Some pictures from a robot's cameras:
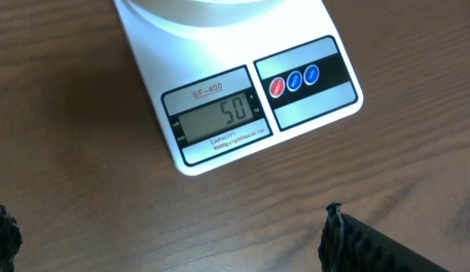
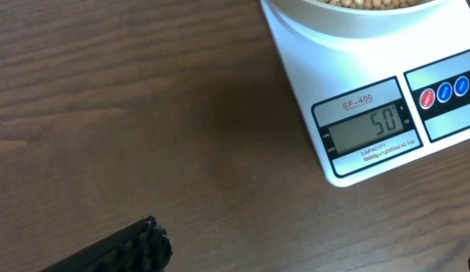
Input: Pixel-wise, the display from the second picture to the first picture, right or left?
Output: left
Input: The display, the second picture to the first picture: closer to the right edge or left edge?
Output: left edge
